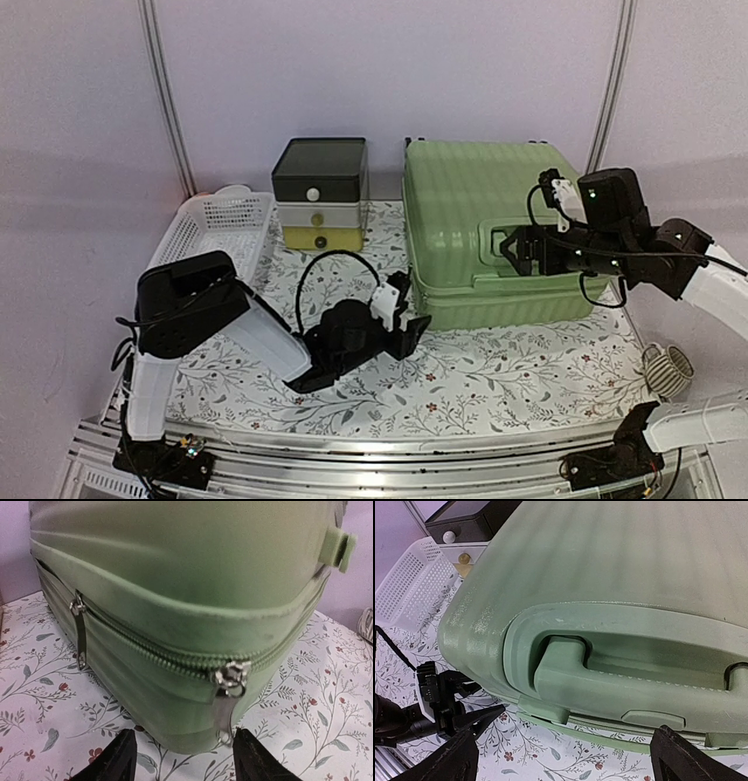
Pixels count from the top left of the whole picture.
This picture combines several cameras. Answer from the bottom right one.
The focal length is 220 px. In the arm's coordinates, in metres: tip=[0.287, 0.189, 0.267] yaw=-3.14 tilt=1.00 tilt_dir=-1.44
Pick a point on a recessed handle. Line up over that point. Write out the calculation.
Recessed handle: at (630, 684)
Spot straight below the gripper: (595, 747)
Offset right in the image ~ 0.037 m
Offset up in the image ~ 0.032 m
Image right, in the arm's axes = (cos(yaw), sin(yaw)) = (cos(-3.14), sin(-3.14)) = (-1.000, -0.002)
Image up, in the arm's axes = (-sin(yaw), cos(yaw)) = (0.002, -1.000)
Move = offset right * image right + offset up * image up = 0.037 * (-1.000, -0.002) + 0.032 * (0.002, -1.000) = (-0.037, -0.032) m
Target = tip + move = (0.287, 0.189) + (-0.037, -0.032) = (0.250, 0.157) m
Length of the move = sqrt((-0.037)**2 + (-0.032)**2) = 0.049 m
Lined up before the move (within 0.02 m)? 0.049 >= 0.02, so no
